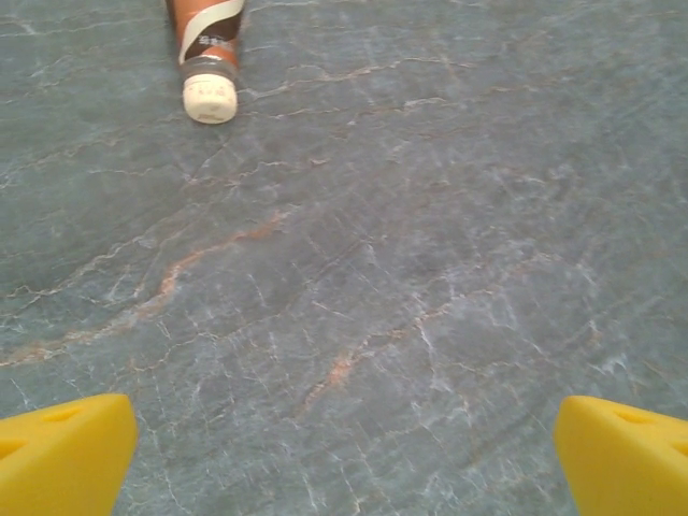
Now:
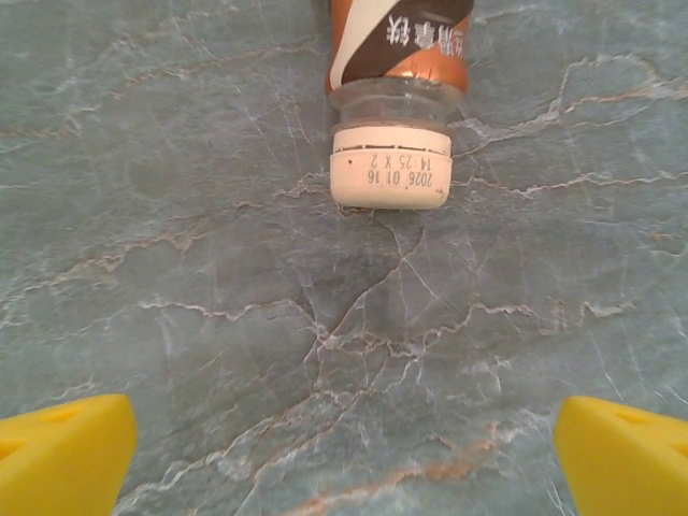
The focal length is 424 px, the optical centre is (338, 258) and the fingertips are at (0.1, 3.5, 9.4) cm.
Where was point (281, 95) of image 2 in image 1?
[156, 79]
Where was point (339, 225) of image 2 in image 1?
[191, 132]
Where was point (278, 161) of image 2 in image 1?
[158, 106]
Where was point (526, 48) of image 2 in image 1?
[269, 62]
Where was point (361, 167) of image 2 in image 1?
[195, 89]
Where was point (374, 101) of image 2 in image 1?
[198, 65]
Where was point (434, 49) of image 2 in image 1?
[219, 47]
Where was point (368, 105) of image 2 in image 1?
[195, 67]
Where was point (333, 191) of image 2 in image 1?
[185, 105]
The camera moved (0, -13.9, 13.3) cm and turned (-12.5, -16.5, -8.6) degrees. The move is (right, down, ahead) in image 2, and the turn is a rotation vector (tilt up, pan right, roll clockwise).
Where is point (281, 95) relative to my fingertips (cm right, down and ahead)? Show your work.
Same point in image 1: (156, 79)
Lens distortion: small
Without the rotation = (156, 79) rotated by (12.5, 16.5, 8.6) degrees = (311, -43)
Disparity in y = -43 − 95 = -138 px
Pixels from centre = -43 − 258 = -301 px
Depth = (focal length × move down − pixels from centre × move ahead) / disparity = (424 × (-13.9) − (-301) × 13.3) / (-138) = (-5893.6 − (-4003.3)) / (-138) = -1890.3 / (-138) = 13.7 cm
Right of the camera = (x − centre x) × depth / focal length = (281 − 338) × 13.7 / 424 = -1.8 cm
Down from the camera = (y − centre y) × depth / focal length = (95 − 258) × 13.7 / 424 = -5.3 cm
Offset = (right, down, depth) − fingertips = (-1.8, -5.3, 13.7) − (0.1, 3.5, 9.4) = (-1.9, -8.8, 4.3) cm
If I closed now, would that point be between the fingertips? no
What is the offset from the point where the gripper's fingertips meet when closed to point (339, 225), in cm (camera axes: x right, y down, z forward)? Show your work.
Same point in image 1: (191, 132)
Lens distortion: small
Without the rotation = (191, 132) rotated by (12.5, 16.5, 8.6) degrees = (339, 19)
Disparity in y = 19 − 225 = -206 px
Pixels from centre = 19 − 258 = -239 px
Depth = (focal length × move down − pixels from centre × move ahead) / disparity = (424 × (-13.9) − (-239) × 13.3) / (-206) = (-5893.6 − (-3178.7)) / (-206) = -2714.9 / (-206) = 13.2 cm
Right of the camera = (x − centre x) × depth / focal length = (339 − 338) × 13.2 / 424 = 0.0 cm
Down from the camera = (y − centre y) × depth / focal length = (225 − 258) × 13.2 / 424 = -1.0 cm
Offset = (right, down, depth) − fingertips = (0.0, -1.0, 13.2) − (0.1, 3.5, 9.4) = (-0.1, -4.5, 3.8) cm
If I closed now, would that point be between the fingertips? no
